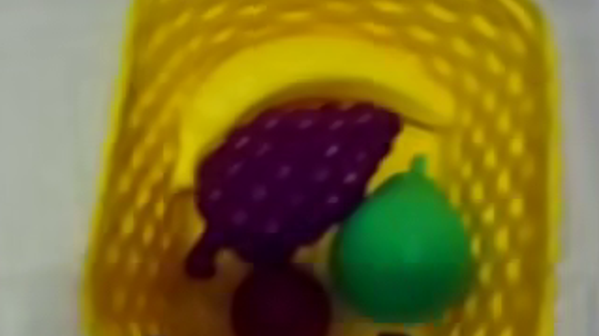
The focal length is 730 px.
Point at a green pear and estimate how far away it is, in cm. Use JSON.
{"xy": [399, 252], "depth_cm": 31.4}
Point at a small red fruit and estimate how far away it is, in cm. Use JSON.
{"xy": [278, 310], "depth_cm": 33.7}
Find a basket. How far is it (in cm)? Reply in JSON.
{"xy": [479, 87], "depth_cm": 35.4}
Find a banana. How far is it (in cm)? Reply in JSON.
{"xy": [291, 83], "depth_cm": 35.3}
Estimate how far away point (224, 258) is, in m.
0.35
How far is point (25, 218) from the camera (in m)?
0.36
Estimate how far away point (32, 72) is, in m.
0.38
